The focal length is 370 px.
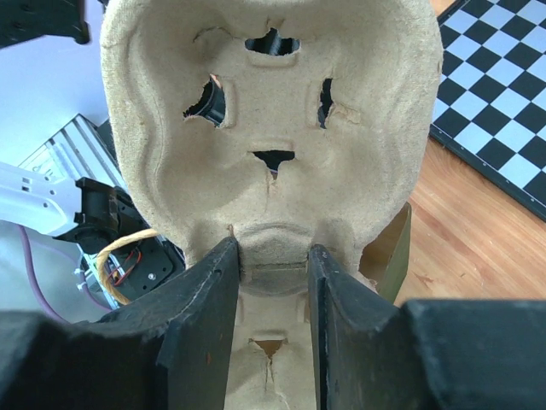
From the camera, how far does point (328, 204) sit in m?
0.145

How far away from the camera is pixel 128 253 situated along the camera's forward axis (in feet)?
1.904

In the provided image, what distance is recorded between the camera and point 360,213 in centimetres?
13.8

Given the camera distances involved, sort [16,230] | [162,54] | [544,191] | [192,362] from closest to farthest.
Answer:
[192,362]
[162,54]
[544,191]
[16,230]

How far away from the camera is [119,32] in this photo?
0.102 meters

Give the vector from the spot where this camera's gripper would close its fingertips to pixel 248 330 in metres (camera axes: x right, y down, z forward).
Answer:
(-0.012, 0.042, 0.022)

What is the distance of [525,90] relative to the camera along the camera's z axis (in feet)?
1.582

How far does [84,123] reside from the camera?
2.414ft

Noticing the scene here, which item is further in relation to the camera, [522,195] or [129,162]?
[522,195]

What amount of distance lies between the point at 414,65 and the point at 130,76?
8.5 centimetres

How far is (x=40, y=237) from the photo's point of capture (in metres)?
0.666

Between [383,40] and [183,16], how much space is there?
62mm

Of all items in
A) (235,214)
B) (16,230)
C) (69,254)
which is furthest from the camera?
(16,230)

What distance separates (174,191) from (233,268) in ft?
0.117

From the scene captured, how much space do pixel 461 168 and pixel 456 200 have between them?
47 mm

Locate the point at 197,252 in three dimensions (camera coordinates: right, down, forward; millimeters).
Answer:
(-29, 18, 143)

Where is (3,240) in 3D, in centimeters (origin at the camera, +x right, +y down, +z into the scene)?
(-49.7, 6.5, 69.2)

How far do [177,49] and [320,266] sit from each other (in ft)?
0.275

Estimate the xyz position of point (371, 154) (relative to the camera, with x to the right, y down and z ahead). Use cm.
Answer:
(3.5, -1.8, 12.8)

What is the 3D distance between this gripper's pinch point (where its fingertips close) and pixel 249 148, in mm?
44

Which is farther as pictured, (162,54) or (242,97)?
(242,97)

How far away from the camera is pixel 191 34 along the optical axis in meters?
0.122

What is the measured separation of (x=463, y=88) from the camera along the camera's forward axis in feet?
1.671

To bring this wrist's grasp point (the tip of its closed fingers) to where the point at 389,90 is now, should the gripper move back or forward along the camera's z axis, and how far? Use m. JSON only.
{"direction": "back", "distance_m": 0.037}

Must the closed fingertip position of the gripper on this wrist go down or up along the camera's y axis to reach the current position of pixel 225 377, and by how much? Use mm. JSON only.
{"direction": "down", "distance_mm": 38}

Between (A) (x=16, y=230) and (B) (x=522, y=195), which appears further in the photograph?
(A) (x=16, y=230)

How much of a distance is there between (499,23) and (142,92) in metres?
0.608
